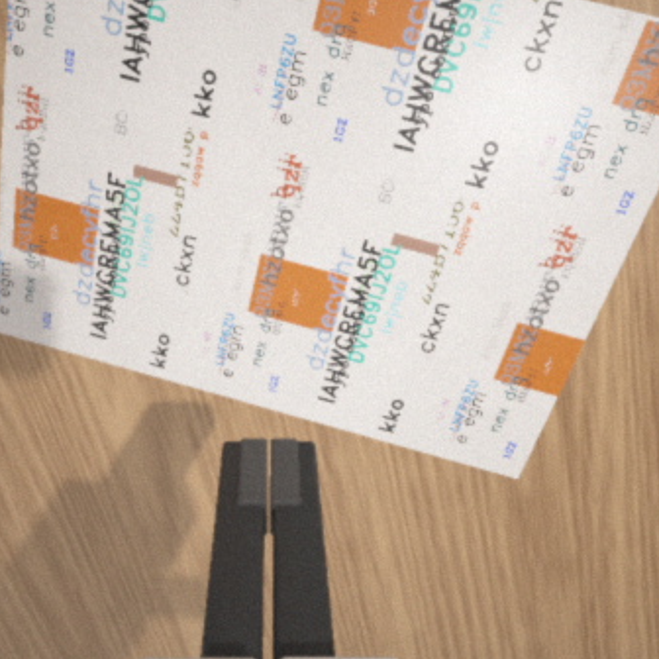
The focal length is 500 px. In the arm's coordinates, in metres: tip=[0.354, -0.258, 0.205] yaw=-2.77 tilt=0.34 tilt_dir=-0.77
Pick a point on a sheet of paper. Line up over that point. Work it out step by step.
Sheet of paper: pixel (334, 187)
Where the gripper would land: (302, 339)
Offset right in the image ≈ 0.013 m
Offset up in the image ≈ 0.075 m
Image right, in the arm's axes = (cos(yaw), sin(yaw)) = (cos(-2.77), sin(-2.77)) = (-0.932, -0.363)
Image up, in the arm's axes = (-sin(yaw), cos(yaw)) = (0.363, -0.932)
Move = offset right × image right + offset up × image up = 0.013 × (-0.932, -0.363) + 0.075 × (0.363, -0.932) = (0.015, -0.075) m
Goal = tip + move = (0.354, -0.258) + (0.015, -0.075) = (0.369, -0.333) m
Distance to move = √(0.015² + (-0.075)²) = 0.076 m
Lined up already (within 0.02 m)? 0.076 ≥ 0.02, so no
